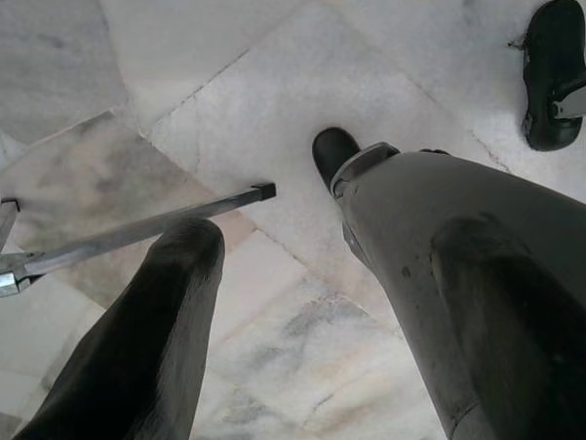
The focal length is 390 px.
Point (16, 236) is at a depth of 0.628 meters.
The direct distance between point (317, 321) and point (78, 26) works out to 0.560 meters.
Between point (239, 140) and point (320, 323), the more distant from the lens is point (320, 323).
Looking through the camera, point (544, 131) is about 0.515 meters away.
Of point (248, 324) and point (78, 26), the one sitting further away is point (248, 324).
Relative to the camera, point (317, 321) sits at a depth of 0.654 meters.
